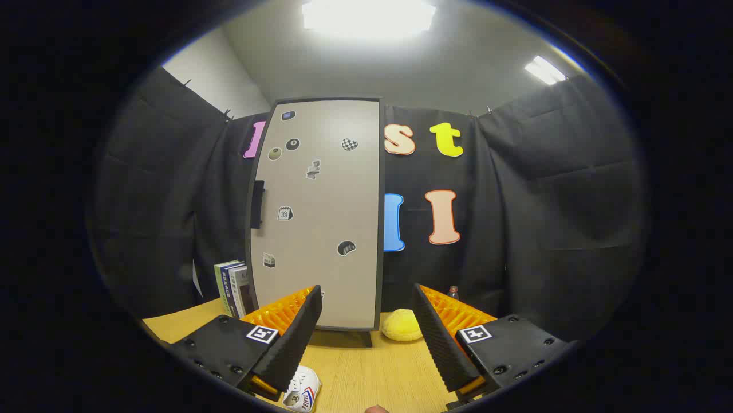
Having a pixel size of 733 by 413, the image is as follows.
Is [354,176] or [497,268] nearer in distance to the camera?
[354,176]

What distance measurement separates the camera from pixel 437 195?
3.110ft

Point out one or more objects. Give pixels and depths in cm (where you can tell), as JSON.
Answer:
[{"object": "tabletop", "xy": [366, 373]}, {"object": "shoe cabinet", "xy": [318, 212], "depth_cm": 47.3}]

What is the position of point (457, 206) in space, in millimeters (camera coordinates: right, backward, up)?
(464, -933, 48)

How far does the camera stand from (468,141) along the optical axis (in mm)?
955

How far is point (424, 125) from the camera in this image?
39.32 inches

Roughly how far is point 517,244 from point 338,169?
0.879 meters

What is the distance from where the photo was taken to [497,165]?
840 millimetres

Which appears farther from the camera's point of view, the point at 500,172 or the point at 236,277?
the point at 500,172

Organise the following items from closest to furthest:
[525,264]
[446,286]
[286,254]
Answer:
[286,254] < [525,264] < [446,286]

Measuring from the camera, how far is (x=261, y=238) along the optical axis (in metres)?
0.456

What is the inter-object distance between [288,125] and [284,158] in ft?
0.436

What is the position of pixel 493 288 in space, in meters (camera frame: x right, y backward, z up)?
(0.658, -0.780, -0.462)

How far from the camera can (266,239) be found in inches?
18.00

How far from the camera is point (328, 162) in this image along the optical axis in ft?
1.583

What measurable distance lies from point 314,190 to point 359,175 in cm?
12.9

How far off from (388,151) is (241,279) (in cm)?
100.2

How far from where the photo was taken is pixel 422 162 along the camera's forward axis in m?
0.978
